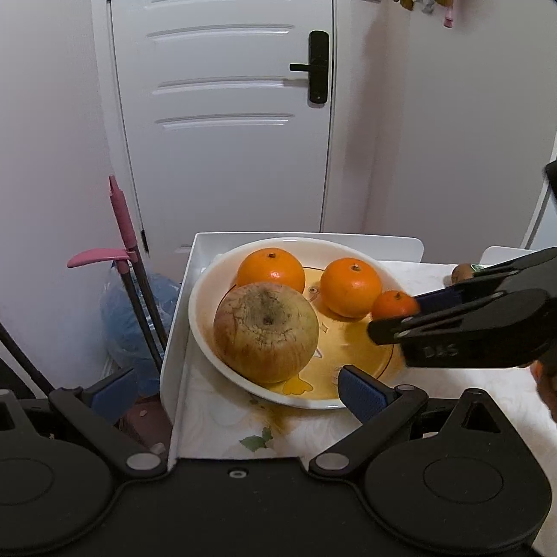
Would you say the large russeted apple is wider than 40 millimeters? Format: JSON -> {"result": true}
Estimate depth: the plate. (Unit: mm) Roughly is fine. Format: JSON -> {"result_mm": 260}
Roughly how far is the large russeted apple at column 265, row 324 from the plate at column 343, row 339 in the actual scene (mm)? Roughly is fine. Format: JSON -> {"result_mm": 97}
